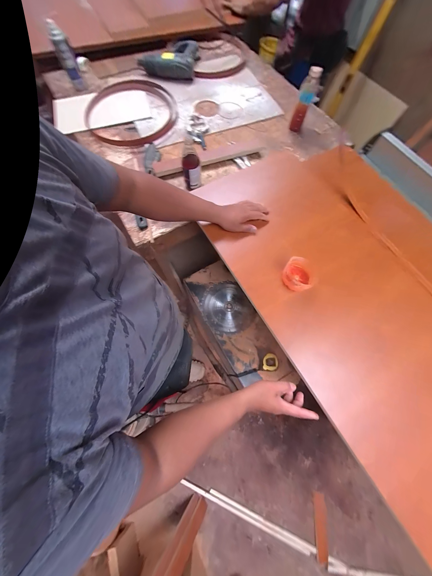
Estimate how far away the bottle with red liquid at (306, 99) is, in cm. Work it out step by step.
Edge pixels: (316, 66), (296, 132)
Physical size ≈ 26.6 cm
Size in pixels = √((316 - 296)² + (132 - 66)²) = 69 px
Focal length ≈ 200 px
Distance from the camera = focal length × physical size / size in pixels = 200 × 26.6 / 69 = 77.1 cm
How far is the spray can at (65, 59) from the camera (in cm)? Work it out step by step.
Edge pixels: (49, 18), (81, 90)
Physical size ≈ 32.3 cm
Size in pixels = √((81 - 49)² + (90 - 18)²) = 79 px
Distance from the camera = focal length × physical size / size in pixels = 200 × 32.3 / 79 = 81.8 cm
